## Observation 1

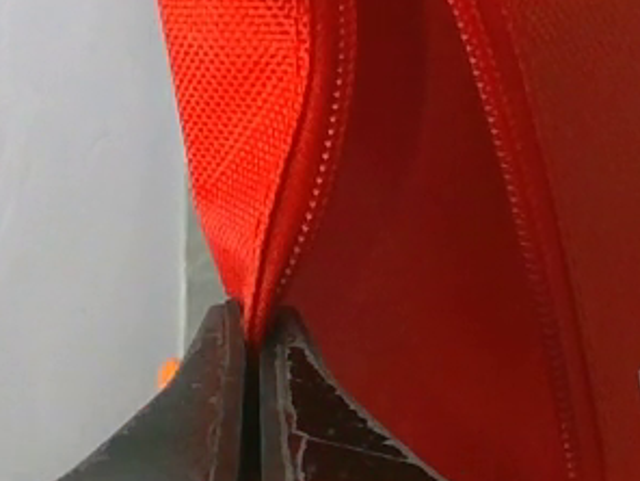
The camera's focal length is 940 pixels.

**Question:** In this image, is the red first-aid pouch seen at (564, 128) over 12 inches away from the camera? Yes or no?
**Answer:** no

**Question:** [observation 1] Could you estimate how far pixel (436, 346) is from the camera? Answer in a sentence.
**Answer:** Looking through the camera, pixel (436, 346) is about 5.6 inches away.

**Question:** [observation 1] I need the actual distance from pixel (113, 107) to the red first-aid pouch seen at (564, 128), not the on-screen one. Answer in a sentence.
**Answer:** As the crow flies, pixel (113, 107) to the red first-aid pouch seen at (564, 128) is 25.8 inches.

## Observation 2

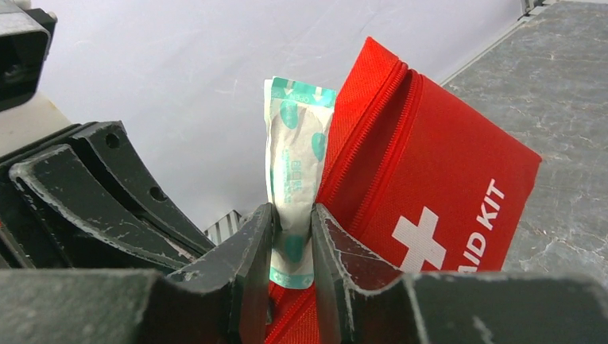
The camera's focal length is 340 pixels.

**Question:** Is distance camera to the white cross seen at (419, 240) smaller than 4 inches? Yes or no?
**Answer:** no

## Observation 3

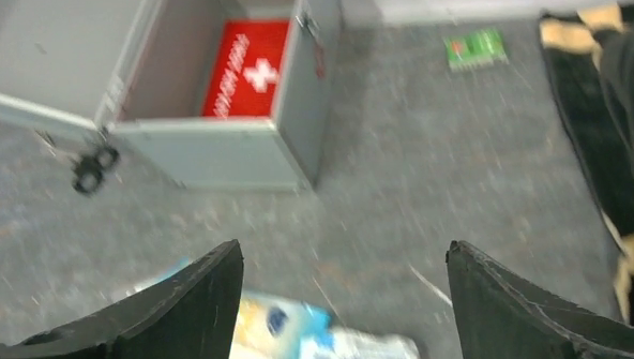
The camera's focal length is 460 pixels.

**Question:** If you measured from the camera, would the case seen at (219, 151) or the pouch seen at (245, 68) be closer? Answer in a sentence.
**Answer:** Looking at the case seen at (219, 151) and the pouch seen at (245, 68), the camera sits closer to the case.

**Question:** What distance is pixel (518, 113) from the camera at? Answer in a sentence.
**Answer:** From the lens, pixel (518, 113) is about 17.7 inches away.

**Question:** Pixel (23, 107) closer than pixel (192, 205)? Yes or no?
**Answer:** yes

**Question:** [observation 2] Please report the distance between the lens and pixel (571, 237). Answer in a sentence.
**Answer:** In camera coordinates, pixel (571, 237) has a depth of 13.9 inches.

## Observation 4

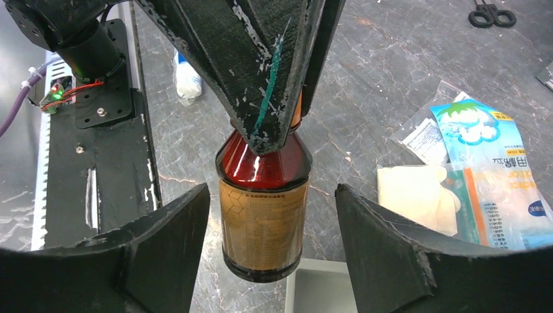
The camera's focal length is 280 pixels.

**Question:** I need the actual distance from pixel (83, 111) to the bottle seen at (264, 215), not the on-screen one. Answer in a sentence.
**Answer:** In the real scene, pixel (83, 111) and the bottle seen at (264, 215) are separated by 13.5 inches, point to point.

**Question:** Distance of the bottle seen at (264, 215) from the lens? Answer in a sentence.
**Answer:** The depth of the bottle seen at (264, 215) is 4.7 inches.

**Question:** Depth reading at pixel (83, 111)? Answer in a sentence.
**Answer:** The distance between the lens and pixel (83, 111) is 13.9 inches.

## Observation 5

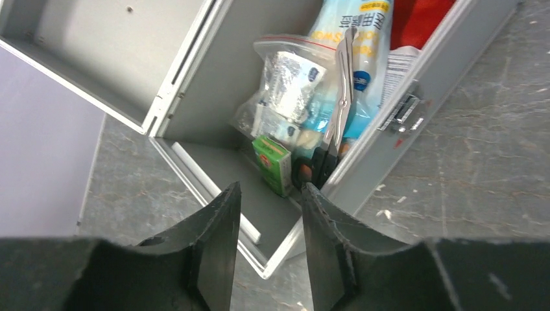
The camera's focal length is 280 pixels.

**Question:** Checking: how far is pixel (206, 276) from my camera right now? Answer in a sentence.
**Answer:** The camera's distance to pixel (206, 276) comes out to 2.8 inches.

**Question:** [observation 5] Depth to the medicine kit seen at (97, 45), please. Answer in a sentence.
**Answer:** The medicine kit seen at (97, 45) lies at roughly 10.5 inches from the camera.

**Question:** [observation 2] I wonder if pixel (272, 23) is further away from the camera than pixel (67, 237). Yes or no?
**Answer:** yes

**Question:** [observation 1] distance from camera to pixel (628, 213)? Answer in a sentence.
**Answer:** The z-distance from the camera to pixel (628, 213) is 5.5 inches.

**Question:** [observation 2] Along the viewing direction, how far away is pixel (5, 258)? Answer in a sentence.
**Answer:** From where the picture was taken, pixel (5, 258) is about 5.3 inches away.

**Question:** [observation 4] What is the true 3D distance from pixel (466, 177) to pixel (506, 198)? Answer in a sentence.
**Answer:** The direct distance between pixel (466, 177) and pixel (506, 198) works out to 1.5 inches.

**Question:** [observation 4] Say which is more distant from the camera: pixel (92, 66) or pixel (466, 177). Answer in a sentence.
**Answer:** Of pixel (92, 66) and pixel (466, 177), the camera is farther from pixel (92, 66).

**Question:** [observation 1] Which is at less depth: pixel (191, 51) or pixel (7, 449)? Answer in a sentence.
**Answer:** Of pixel (191, 51) and pixel (7, 449), nearest the camera position is pixel (191, 51).

